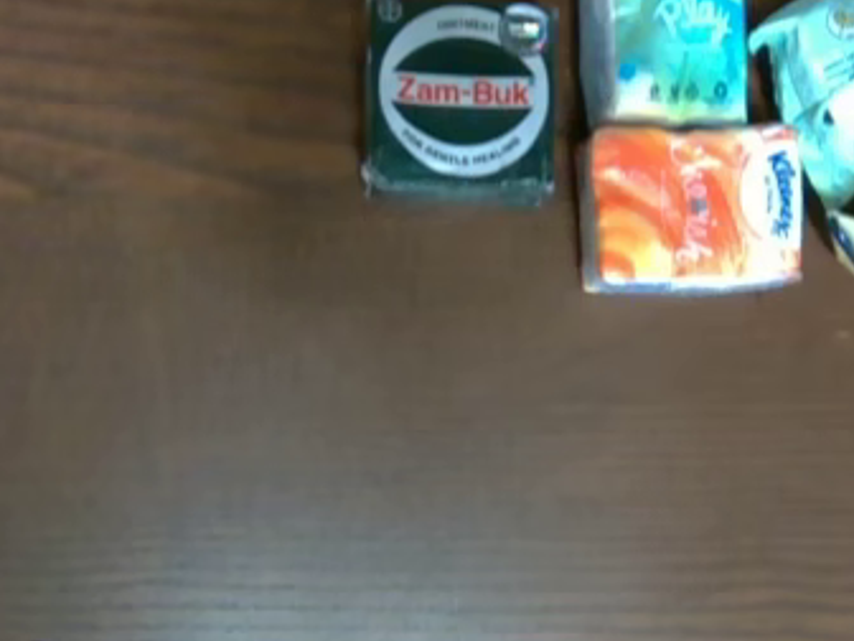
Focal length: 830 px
the green Zam-Buk tin near (x=461, y=54) - width (cm): 6
